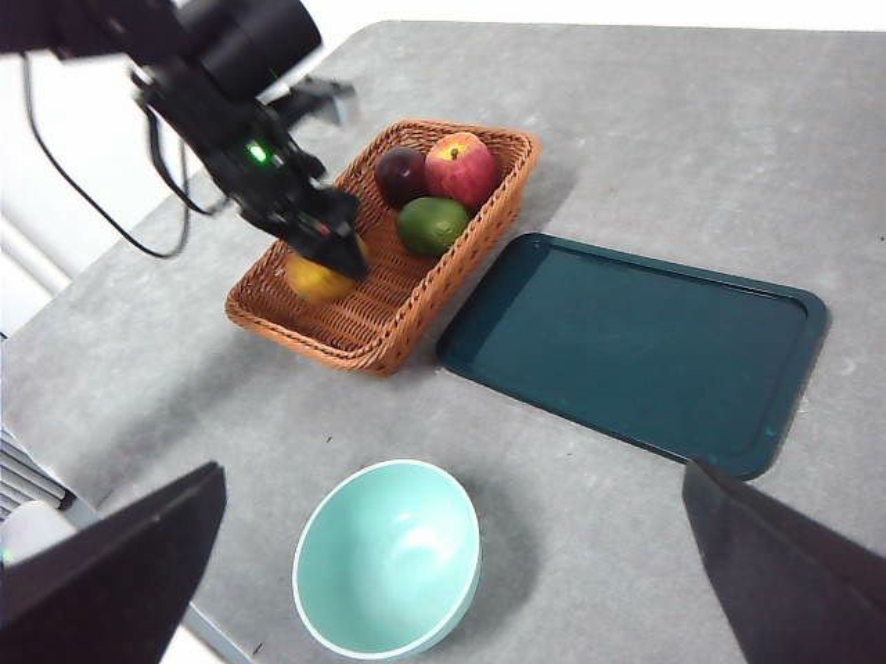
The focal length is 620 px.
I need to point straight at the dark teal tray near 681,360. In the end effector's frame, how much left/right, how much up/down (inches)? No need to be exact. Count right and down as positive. 7, 5
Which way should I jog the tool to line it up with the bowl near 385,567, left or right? left
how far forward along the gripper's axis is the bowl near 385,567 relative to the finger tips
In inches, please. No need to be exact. 9
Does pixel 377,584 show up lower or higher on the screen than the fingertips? lower
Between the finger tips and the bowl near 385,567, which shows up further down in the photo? the bowl near 385,567
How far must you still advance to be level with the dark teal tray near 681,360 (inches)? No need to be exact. 12
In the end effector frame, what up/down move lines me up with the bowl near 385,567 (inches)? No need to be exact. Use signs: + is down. 9
